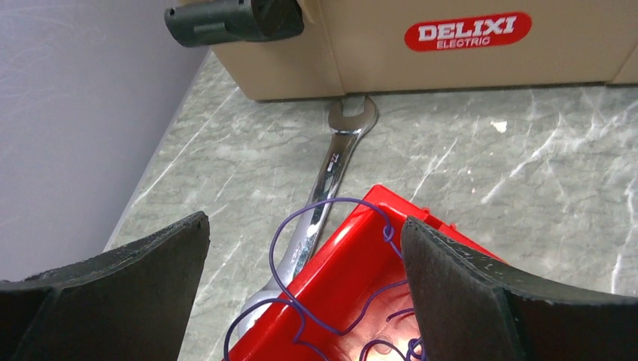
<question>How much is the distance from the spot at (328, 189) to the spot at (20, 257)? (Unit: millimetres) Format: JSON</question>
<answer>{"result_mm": 263}</answer>
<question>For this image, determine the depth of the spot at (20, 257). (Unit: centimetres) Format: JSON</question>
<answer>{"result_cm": 27}</answer>
